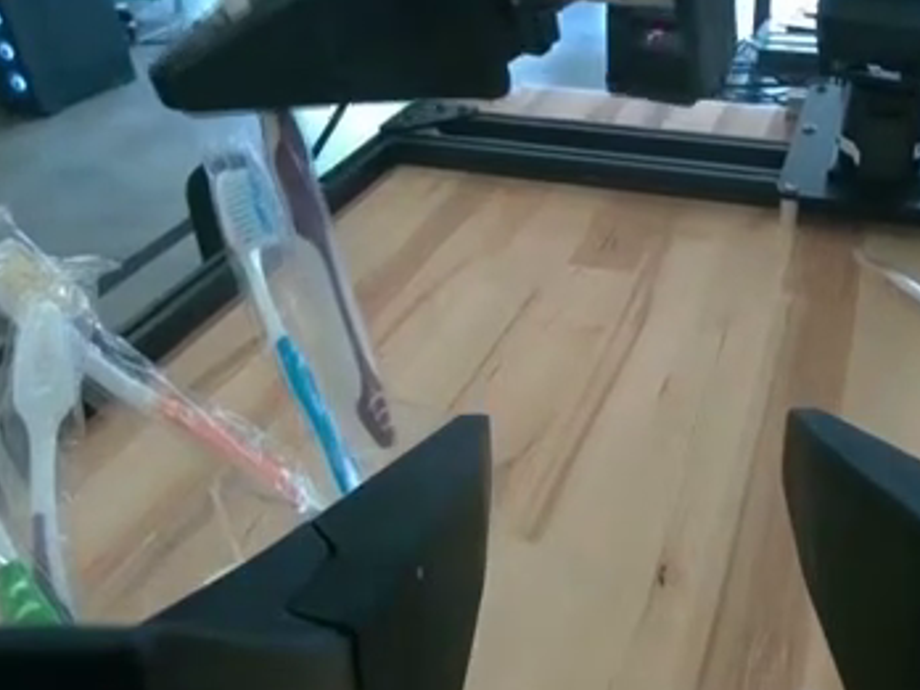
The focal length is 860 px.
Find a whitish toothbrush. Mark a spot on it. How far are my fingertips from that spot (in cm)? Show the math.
Where the fingertips would meet: at (648, 435), depth ≈ 11.0 cm
Whitish toothbrush: at (48, 347), depth ≈ 22.0 cm
Forward = object depth − fingertip depth = 22.0 − 11.0 = 11.0 cm
Right of the fingertips ≈ -14.5 cm
Down from the fingertips ≈ -0.3 cm
Total distance = √(forward² + right² + down²) = √(11.0² + (-14.5)² + (-0.3)²) = 18.2 cm
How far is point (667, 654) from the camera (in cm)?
30.9
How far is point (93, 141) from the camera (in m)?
2.962
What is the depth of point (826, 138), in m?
0.623
